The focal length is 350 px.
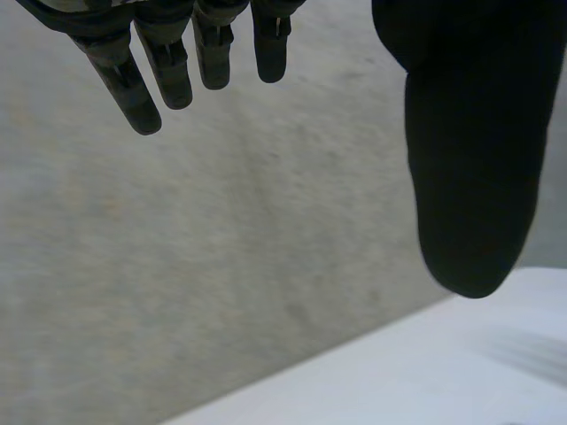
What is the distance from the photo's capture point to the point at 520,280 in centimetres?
80.4

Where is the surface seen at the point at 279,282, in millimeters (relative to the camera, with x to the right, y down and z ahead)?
(-10, 135, 703)

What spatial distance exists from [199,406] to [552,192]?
3.433 feet

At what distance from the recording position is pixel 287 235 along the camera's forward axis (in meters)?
0.715

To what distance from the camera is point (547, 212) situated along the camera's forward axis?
951mm

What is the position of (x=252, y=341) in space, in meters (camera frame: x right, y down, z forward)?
(-0.063, 0.246, 0.679)

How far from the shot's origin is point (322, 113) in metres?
0.756

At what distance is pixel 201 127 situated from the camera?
0.674 m

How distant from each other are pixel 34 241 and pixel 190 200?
10.38 inches

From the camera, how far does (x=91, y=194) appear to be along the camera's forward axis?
0.609 meters

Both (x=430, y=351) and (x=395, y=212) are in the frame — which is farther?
(x=395, y=212)

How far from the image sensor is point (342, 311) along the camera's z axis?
74.0cm

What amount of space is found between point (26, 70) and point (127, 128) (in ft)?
0.595

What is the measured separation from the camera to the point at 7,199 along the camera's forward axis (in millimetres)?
571

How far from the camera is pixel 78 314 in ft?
1.945

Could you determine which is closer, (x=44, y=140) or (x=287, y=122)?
(x=44, y=140)

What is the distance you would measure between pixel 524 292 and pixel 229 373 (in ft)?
2.084

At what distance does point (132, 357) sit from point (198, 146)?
0.403m

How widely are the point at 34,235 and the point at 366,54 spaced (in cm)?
76.7

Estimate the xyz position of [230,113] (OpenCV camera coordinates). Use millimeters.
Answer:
(-107, -203, 693)

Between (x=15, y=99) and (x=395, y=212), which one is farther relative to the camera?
(x=395, y=212)
